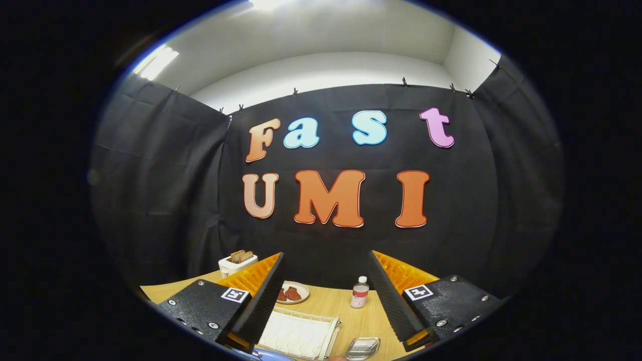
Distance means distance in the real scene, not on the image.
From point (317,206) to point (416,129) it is 65.7 centimetres.
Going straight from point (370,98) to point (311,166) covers 56.3 centimetres.
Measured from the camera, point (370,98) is 78.1 centimetres away.
